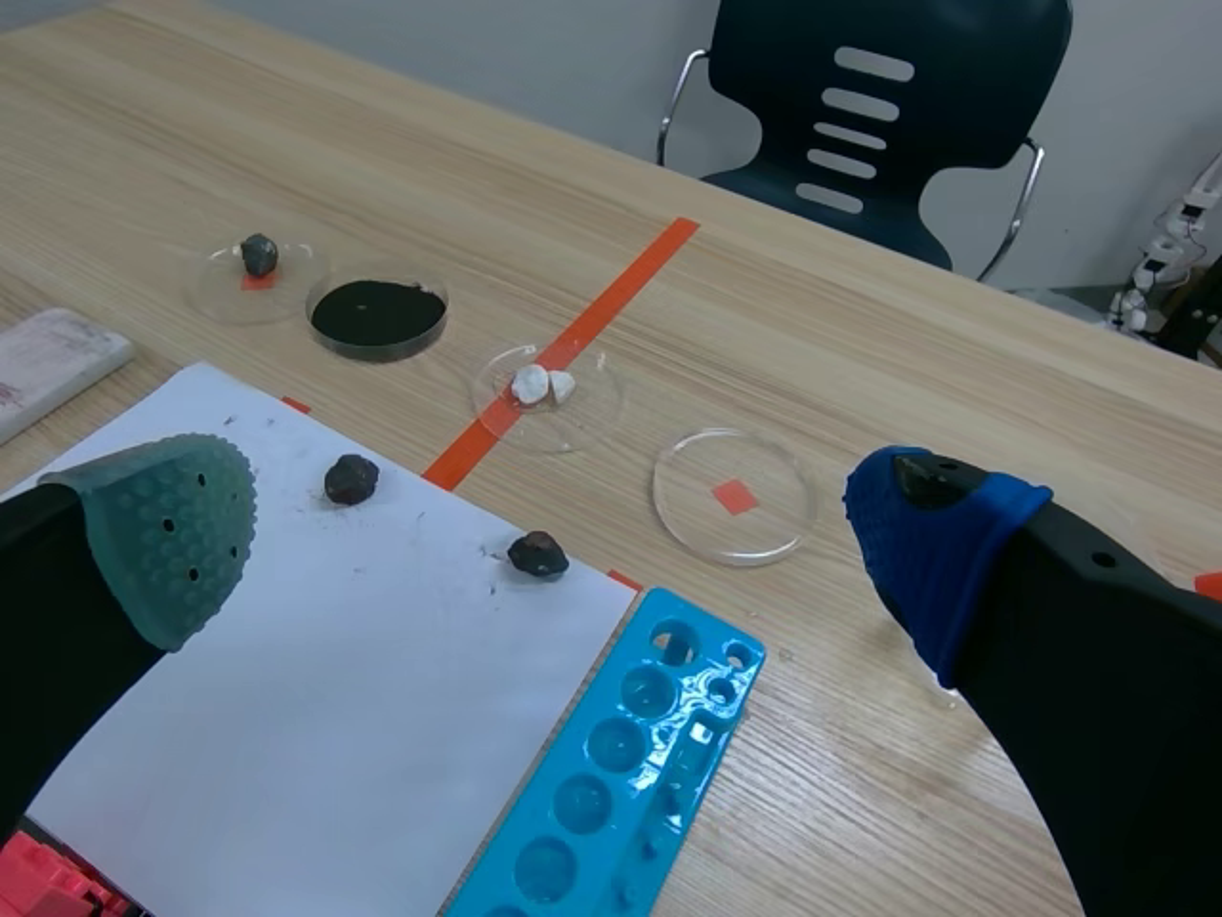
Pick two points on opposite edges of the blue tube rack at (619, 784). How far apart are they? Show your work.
True span ≈ 5.4 cm
Opposite edges: (549, 746), (687, 832)
Span in pixels = √((687 - 549)² + (832 - 746)²) = 163 px
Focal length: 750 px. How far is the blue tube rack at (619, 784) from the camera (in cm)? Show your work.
Depth = focal length · true span / span in pixels = 750 · 5.4 / 163 = 24.8 cm
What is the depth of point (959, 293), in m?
0.567
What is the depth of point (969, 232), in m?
1.615
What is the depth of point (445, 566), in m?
0.372
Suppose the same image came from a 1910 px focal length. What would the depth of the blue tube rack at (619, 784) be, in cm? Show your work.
Depth = focal length · true span / span in pixels = 1910 · 5.4 / 163 = 63.3 cm
